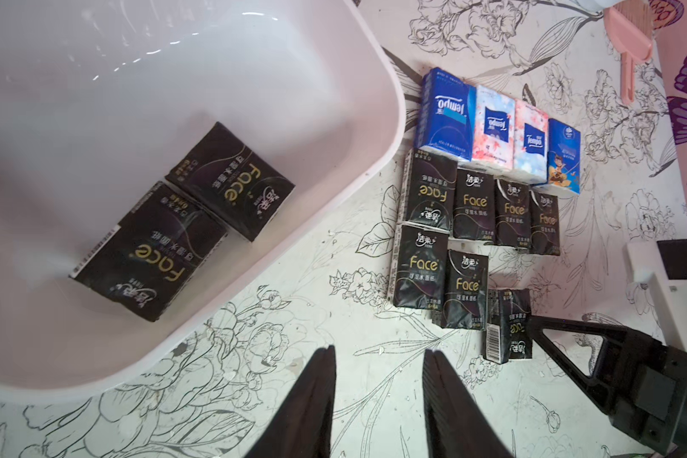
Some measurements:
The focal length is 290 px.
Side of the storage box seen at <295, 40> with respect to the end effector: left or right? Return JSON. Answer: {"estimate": "left"}
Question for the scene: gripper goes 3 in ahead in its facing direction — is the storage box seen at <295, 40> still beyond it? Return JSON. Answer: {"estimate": true}
